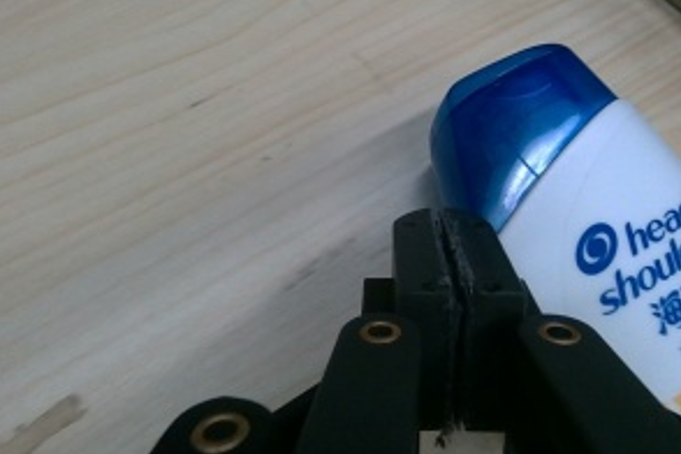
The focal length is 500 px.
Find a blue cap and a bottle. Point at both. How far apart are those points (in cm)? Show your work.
Blue cap: pixel (517, 107), depth ≈ 11.5 cm
Bottle: pixel (633, 258), depth ≈ 10.7 cm
Offset across the image ≈ 4.1 cm
Depth offset = 11.5 − 10.7 = 0.8 cm
Distance = √(offset across the image² + depth offset²) = √(4.1² + 0.8²) = 4.2 cm
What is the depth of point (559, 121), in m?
0.11
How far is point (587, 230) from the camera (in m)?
0.11
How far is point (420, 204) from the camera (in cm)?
13.2
